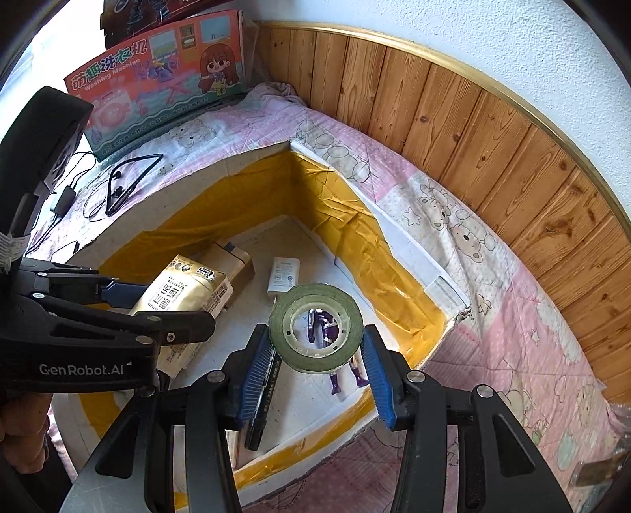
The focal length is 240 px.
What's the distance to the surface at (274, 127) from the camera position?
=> Roughly 43.4 centimeters.
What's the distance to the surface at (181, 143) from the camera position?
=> Roughly 40.6 centimeters.
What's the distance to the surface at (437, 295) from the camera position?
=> Roughly 16.3 centimeters.
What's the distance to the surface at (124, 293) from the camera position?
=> Roughly 12.7 centimeters.
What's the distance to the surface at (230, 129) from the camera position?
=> Roughly 43.4 centimeters.
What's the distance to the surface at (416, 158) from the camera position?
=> Roughly 40.0 centimeters.
